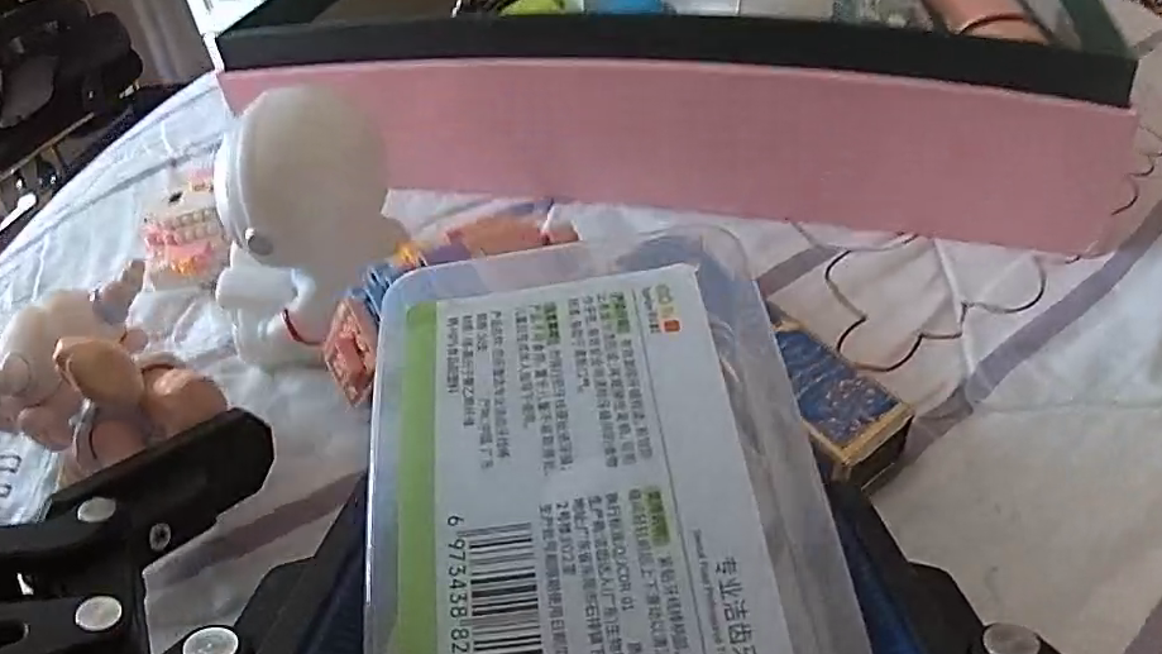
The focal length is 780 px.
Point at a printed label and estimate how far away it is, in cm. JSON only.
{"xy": [593, 615], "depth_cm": 8.2}
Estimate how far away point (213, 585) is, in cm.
14.1
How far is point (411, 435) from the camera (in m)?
0.10
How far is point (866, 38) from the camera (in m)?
0.17
